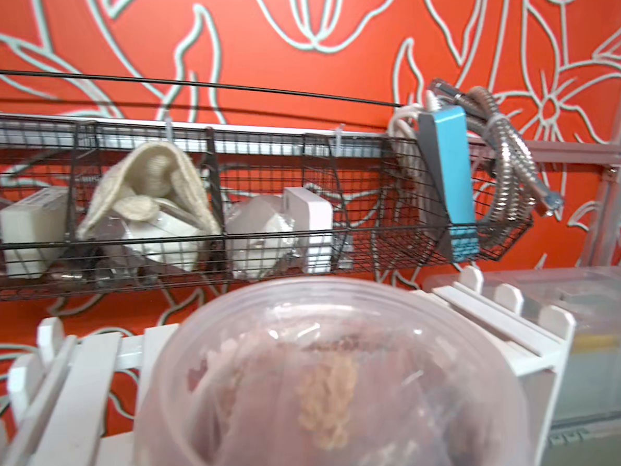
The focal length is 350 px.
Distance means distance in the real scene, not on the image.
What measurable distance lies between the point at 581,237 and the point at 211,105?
0.713 metres

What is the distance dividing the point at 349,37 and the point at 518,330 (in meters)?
0.373

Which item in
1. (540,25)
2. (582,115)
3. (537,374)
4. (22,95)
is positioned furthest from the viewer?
(582,115)

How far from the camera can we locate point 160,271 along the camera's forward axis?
29.7cm

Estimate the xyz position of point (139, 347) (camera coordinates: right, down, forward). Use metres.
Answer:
(-0.096, 0.061, 0.199)

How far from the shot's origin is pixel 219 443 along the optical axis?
69 mm

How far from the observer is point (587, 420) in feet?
1.244

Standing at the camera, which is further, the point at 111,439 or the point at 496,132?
the point at 496,132

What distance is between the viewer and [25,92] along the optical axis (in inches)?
14.40

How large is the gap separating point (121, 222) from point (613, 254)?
830 mm

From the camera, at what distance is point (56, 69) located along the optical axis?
37.0cm

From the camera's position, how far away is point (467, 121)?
365 millimetres

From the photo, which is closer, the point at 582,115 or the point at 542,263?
the point at 582,115

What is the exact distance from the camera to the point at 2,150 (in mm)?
371

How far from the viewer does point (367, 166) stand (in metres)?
0.491

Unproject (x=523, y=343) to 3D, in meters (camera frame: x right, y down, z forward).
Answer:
(0.137, 0.066, 0.216)

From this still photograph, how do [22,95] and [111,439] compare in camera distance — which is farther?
[22,95]

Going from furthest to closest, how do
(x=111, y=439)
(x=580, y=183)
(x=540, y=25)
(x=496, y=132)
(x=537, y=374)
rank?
(x=580, y=183), (x=540, y=25), (x=496, y=132), (x=537, y=374), (x=111, y=439)

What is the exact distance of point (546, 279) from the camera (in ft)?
1.760

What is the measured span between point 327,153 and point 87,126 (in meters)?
0.252

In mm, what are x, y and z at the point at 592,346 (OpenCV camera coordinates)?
(316, 119, 374)

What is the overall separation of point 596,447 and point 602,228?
1.379ft

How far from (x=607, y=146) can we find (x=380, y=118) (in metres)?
0.437
